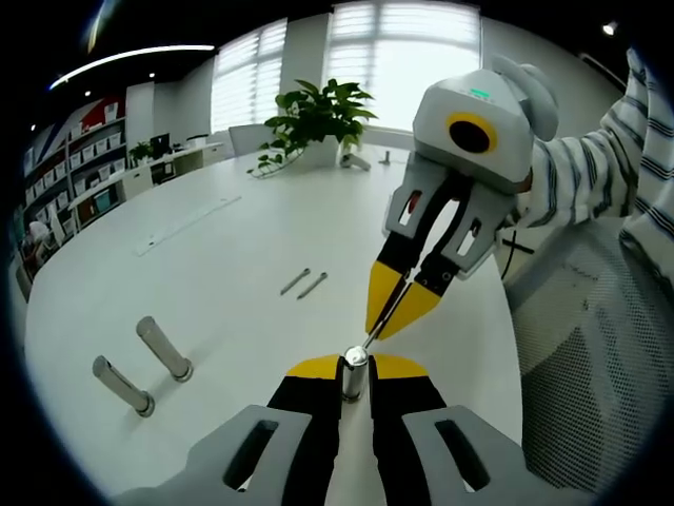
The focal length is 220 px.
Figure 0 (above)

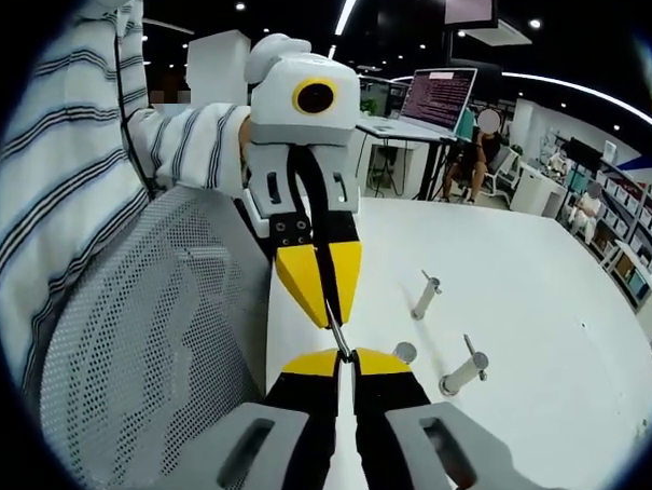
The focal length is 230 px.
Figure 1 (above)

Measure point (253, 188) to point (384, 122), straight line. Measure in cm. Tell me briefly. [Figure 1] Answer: Straight-line distance, point (253, 188) to point (384, 122): 70.3 centimeters.
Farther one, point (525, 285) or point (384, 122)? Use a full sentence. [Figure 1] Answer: Comparing how far point (525, 285) and point (384, 122) are from the camera, the farther is point (384, 122).
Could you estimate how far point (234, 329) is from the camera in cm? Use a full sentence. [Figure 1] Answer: The photo places point (234, 329) at a depth of 23.2 centimeters.
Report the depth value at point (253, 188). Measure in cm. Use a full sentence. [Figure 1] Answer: As far as I can tell, point (253, 188) is 13.2 centimeters from the camera.
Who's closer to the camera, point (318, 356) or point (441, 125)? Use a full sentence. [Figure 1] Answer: Weighing point (318, 356) against point (441, 125) for camera distance, the nearer is point (318, 356).
